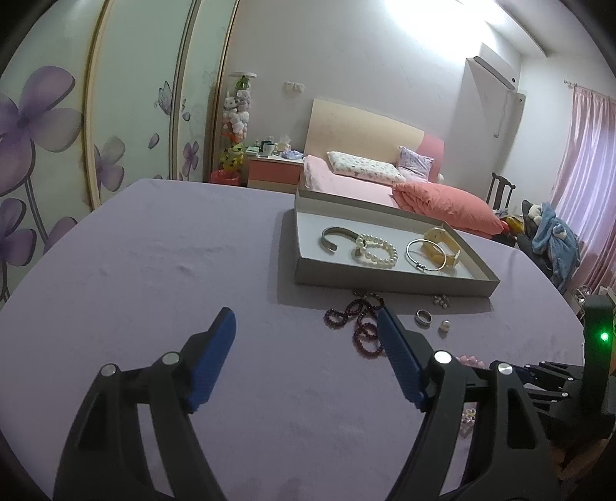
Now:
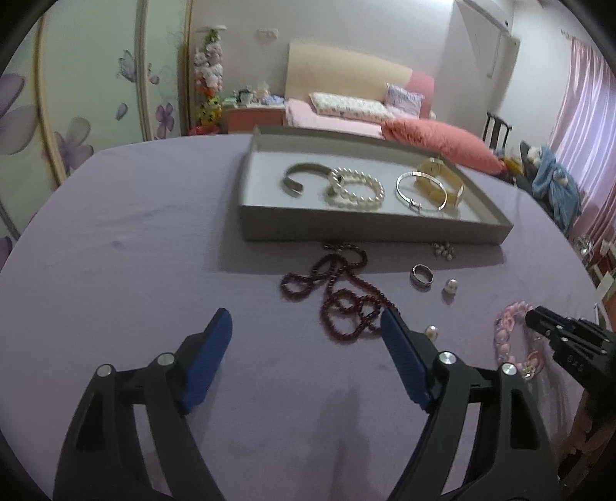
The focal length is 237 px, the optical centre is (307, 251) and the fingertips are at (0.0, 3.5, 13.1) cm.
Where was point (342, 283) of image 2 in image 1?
[367, 319]
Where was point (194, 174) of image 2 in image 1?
[246, 223]
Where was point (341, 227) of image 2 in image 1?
[365, 280]
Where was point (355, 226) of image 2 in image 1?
[375, 279]
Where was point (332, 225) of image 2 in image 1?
[359, 278]
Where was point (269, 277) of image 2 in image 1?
[315, 310]
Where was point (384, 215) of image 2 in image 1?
[396, 272]
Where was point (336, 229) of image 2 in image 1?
[362, 281]
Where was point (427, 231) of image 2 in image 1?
[429, 285]
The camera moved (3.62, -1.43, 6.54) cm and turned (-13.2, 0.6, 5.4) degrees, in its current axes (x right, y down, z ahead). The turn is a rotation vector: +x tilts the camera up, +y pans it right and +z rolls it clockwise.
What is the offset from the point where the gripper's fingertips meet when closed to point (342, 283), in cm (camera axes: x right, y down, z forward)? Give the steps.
In image 1: (367, 319)
Lens distortion: too large to triangulate
Estimated depth ≈ 17.4 cm
Right of the camera = (x - centre x) · depth / focal length = (342 - 307) · 17.4 / 237 = 2.6 cm
Down from the camera = (y - centre y) · depth / focal length = (283 - 251) · 17.4 / 237 = 2.3 cm
From the fingertips = (right, down, depth) - fingertips = (2.6, 2.3, 17.4) - (0.0, 3.5, 13.1) = (2.6, -1.2, 4.3) cm
Between the fingers? no
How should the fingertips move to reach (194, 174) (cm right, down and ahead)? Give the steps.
In image 1: (246, 223)
Lens distortion: too large to triangulate
Estimated depth ≈ 25.8 cm
Right of the camera ≈ -14.0 cm
Down from the camera ≈ -9.6 cm
From the fingertips = (right, down, depth) - fingertips = (-14.0, -9.6, 25.8) - (0.0, 3.5, 13.1) = (-14.0, -13.1, 12.7) cm
Between the fingers? no
